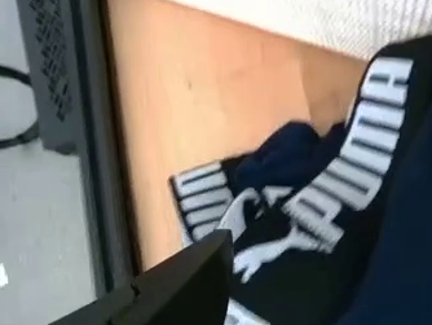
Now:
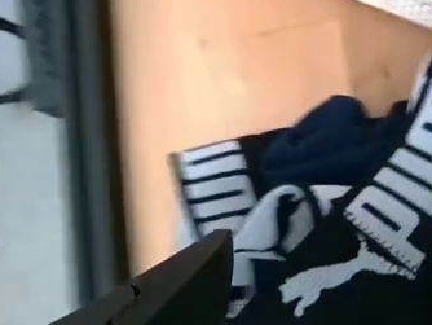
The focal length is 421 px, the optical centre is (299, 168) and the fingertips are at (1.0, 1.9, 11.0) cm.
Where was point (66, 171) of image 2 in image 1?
[82, 203]
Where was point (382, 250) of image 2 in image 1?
[308, 232]
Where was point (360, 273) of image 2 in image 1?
[289, 250]
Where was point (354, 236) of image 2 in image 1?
[287, 223]
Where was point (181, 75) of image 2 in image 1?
[173, 112]
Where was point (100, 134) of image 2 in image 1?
[112, 168]
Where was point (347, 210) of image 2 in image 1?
[286, 204]
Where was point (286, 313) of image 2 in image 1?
[237, 281]
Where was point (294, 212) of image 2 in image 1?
[257, 212]
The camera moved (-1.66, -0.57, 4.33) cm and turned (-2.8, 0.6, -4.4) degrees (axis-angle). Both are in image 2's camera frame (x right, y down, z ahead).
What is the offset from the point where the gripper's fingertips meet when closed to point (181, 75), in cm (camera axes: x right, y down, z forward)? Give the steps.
Match in image 1: (173, 112)
Lens distortion: small
Corrected for the turn = (173, 112) rotated by (2.8, -0.6, 4.4) degrees = (173, 81)
Parallax in x = 173 - 181 = -8 px, too small to triangulate
Estimated depth ~ 20.1 cm
Right of the camera = (x - centre x) * depth / focal length = (181 - 299) * 20.1 / 421 = -5.6 cm
Down from the camera = (y - centre y) * depth / focal length = (75 - 168) * 20.1 / 421 = -4.4 cm
Offset = (right, down, depth) - fingertips = (-5.6, -4.4, 20.1) - (1.0, 1.9, 11.0) = (-6.6, -6.3, 9.1) cm
Between the fingers? no
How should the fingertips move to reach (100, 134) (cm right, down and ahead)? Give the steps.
Match in image 1: (112, 168)
Lens distortion: small
Corrected for the turn = (112, 168) rotated by (2.8, -0.6, 4.4) degrees = (108, 133)
Parallax in x = 108 - 100 = 8 px, too small to triangulate
Estimated depth ~ 19.1 cm
Right of the camera = (x - centre x) * depth / focal length = (100 - 299) * 19.1 / 421 = -9.0 cm
Down from the camera = (y - centre y) * depth / focal length = (134 - 168) * 19.1 / 421 = -1.5 cm
Offset = (right, down, depth) - fingertips = (-9.0, -1.5, 19.1) - (1.0, 1.9, 11.0) = (-10.0, -3.4, 8.1) cm
Between the fingers? no
